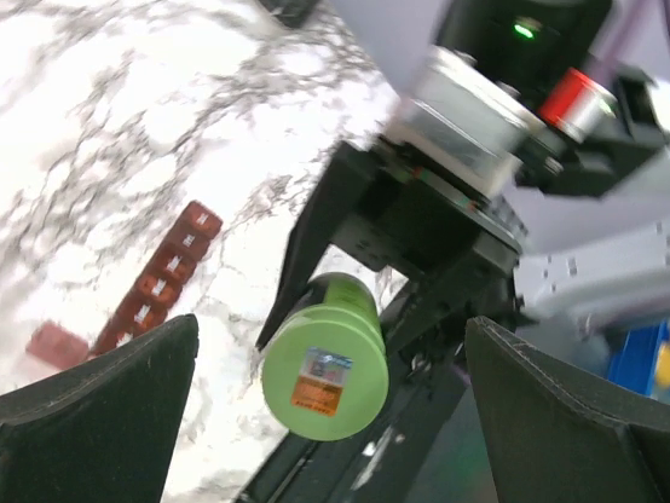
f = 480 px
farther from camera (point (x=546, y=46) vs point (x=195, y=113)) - point (x=195, y=113)
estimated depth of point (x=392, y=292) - 24.9 in
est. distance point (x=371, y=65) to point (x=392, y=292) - 15.3 in
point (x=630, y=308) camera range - 30.6 in
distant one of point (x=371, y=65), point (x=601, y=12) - point (x=371, y=65)
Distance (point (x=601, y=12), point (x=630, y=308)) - 28.1 in
